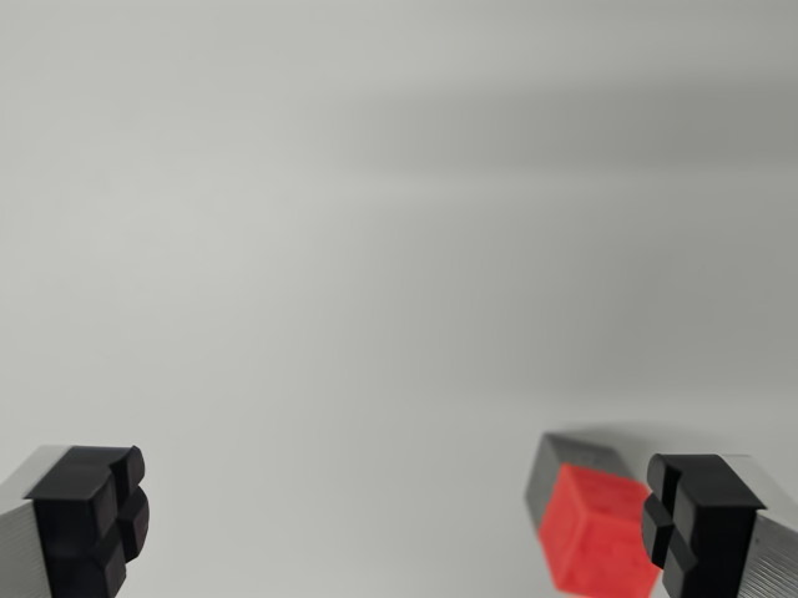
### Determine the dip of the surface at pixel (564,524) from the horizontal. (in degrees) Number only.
88

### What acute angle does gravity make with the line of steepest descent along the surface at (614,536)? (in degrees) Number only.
88

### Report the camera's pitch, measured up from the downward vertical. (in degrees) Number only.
14

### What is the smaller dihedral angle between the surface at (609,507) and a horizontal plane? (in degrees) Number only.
87

